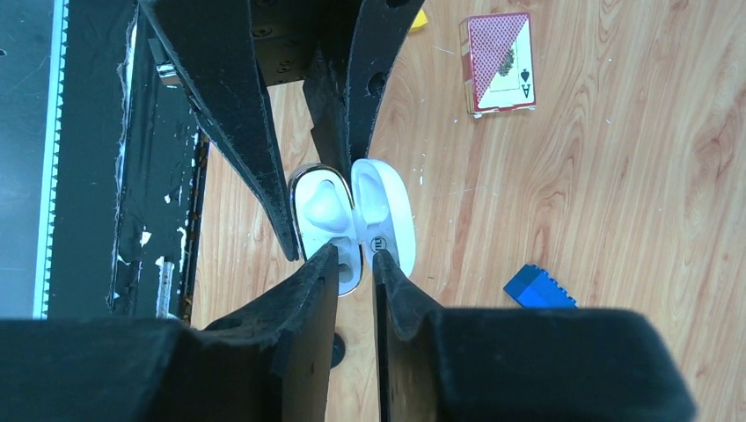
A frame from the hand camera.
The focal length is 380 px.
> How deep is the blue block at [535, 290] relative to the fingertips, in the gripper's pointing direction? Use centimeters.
10.4
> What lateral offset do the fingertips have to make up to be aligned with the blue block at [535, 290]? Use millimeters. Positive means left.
-178
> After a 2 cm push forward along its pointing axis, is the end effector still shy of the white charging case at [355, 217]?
No
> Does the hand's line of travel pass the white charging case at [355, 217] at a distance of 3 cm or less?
Yes
